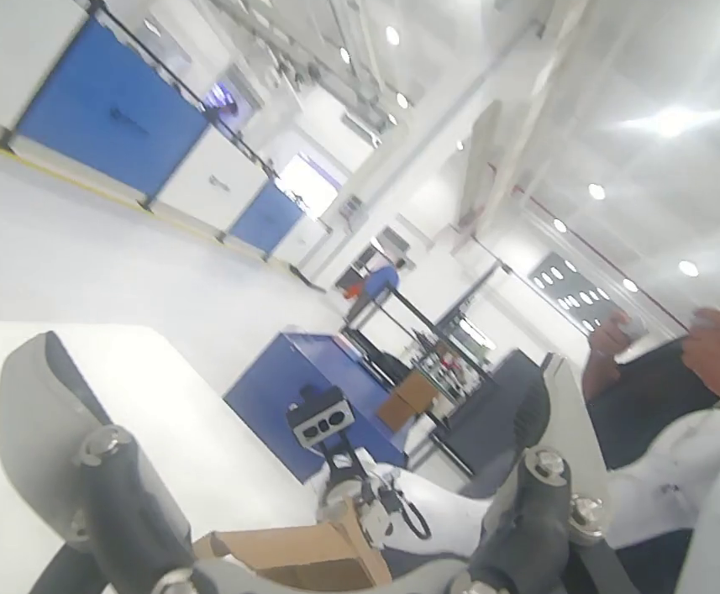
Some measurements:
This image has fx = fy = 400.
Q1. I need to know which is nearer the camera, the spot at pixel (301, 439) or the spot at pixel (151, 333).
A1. The spot at pixel (301, 439).

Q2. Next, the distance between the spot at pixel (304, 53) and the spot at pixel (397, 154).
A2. About 2.0 m.

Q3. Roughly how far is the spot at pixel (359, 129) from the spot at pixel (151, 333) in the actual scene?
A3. About 7.3 m.

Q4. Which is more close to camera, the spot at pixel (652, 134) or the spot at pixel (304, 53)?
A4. The spot at pixel (652, 134).

